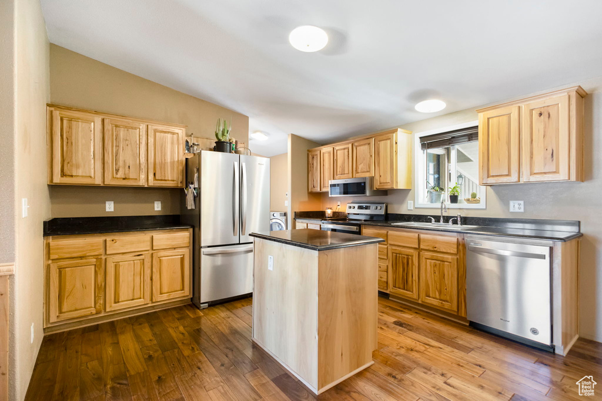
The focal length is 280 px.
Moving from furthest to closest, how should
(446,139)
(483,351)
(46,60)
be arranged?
(446,139)
(46,60)
(483,351)

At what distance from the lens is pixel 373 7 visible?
6.38ft

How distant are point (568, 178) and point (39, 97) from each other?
4.44 m

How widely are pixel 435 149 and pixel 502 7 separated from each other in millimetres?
2110

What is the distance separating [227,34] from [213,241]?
214cm

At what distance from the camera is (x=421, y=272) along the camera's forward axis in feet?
10.1

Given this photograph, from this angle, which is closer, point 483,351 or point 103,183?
point 483,351

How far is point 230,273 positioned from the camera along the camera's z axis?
3.45 meters

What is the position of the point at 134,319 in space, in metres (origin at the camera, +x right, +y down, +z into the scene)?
(-1.74, 1.24, 2.96)

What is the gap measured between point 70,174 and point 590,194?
16.0ft

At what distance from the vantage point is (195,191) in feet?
10.9

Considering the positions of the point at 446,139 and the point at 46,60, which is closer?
the point at 46,60

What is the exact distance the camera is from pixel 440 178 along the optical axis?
12.3 feet

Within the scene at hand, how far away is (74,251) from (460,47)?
381 centimetres

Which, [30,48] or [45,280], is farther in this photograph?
[45,280]

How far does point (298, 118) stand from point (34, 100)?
2.93 metres

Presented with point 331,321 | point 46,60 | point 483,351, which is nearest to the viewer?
point 331,321

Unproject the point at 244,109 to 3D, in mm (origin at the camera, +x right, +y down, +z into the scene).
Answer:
(-838, -1345, 4199)

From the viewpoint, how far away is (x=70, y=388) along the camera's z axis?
1.83m

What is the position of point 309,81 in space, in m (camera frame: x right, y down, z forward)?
(0.09, -1.31, 3.14)

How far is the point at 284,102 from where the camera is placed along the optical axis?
3768 millimetres

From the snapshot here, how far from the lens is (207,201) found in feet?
10.8

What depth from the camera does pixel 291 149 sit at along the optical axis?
5074mm
